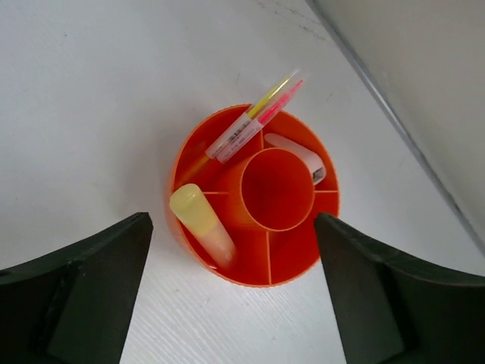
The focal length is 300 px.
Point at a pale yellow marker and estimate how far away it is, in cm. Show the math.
Location: (198, 220)
Edges: (192, 235), (217, 216)
Span in pixels = √((217 − 192)² + (235 − 216)²) = 31 px
Physical span ≈ 2.2 cm
Distance from the camera = focal length × physical span ÷ span in pixels = 300 × 2.2 ÷ 31 = 21.3 cm
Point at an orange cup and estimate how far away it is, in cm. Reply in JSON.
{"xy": [292, 254], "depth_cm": 27.5}
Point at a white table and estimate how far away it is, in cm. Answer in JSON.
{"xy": [91, 91], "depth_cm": 28.8}
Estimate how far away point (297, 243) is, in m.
0.281
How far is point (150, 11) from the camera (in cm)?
32.1
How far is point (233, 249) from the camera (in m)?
0.253
